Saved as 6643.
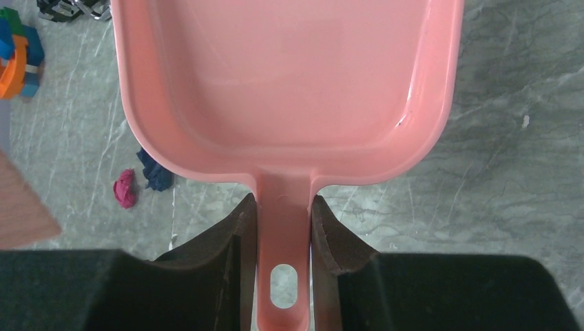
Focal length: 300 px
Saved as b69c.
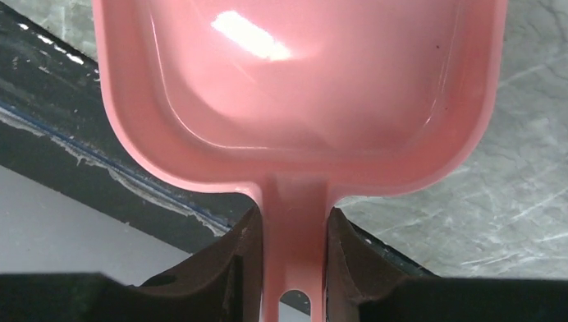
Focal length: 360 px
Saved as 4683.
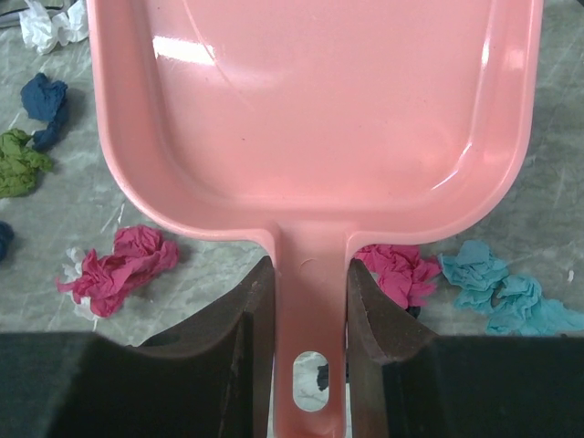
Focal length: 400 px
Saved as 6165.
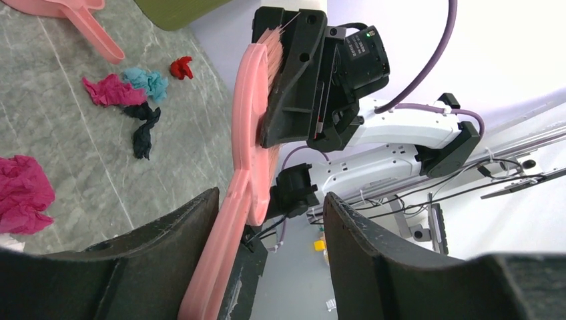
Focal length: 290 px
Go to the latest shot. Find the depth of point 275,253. 0.632 meters
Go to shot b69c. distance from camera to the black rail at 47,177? 0.258 meters
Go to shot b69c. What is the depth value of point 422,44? 0.137 meters
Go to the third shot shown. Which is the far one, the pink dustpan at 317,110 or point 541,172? point 541,172
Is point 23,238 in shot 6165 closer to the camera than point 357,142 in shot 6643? no
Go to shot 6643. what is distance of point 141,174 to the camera 0.395 meters
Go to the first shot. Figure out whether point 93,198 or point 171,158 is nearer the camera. point 171,158
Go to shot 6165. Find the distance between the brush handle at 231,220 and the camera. 0.126 meters
